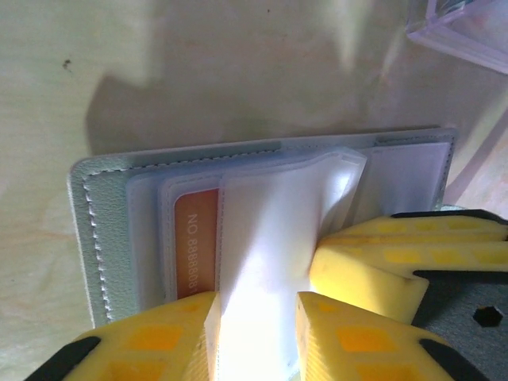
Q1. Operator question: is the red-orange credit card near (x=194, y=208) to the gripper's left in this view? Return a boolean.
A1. true

